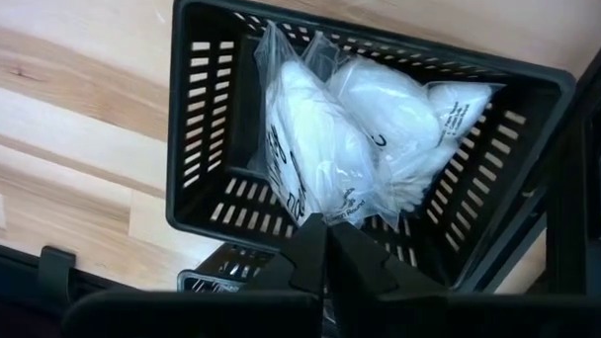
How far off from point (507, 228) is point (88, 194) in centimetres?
27.7

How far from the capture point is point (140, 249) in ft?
0.807

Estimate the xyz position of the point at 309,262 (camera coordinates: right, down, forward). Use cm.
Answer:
(0.2, 2.0, 7.0)

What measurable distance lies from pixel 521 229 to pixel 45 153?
0.310 m

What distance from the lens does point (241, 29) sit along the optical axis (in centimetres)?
16.3

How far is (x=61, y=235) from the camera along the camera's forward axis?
250 mm

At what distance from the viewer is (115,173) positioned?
0.221 meters

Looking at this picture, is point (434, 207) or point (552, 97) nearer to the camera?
point (552, 97)

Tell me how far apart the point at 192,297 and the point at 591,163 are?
0.179m

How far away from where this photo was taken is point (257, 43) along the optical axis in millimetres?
172

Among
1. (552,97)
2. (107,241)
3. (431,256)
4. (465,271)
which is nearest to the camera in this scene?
(552,97)

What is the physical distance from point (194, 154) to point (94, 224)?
142mm

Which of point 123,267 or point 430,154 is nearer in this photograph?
point 430,154

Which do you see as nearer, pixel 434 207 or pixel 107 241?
pixel 434 207

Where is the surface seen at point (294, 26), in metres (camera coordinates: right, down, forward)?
(-0.003, -0.058, 0.130)

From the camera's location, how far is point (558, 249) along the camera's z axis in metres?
0.146

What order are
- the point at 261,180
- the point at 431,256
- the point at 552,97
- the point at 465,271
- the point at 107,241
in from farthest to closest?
1. the point at 107,241
2. the point at 261,180
3. the point at 431,256
4. the point at 465,271
5. the point at 552,97

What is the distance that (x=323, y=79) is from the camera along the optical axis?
0.142 m

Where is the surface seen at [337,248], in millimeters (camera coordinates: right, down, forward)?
(10, 21, 83)

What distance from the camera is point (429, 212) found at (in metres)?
0.187

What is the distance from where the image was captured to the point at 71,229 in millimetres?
247

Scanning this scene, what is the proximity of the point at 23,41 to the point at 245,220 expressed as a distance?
175 mm

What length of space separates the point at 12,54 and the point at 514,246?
326 mm
